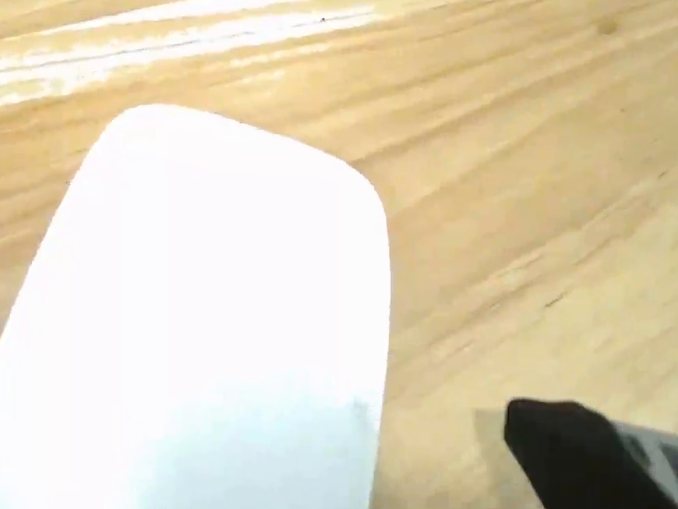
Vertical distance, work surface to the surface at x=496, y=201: 0.0 inches
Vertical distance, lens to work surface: 4.6 inches
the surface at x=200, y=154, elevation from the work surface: 0.8 inches
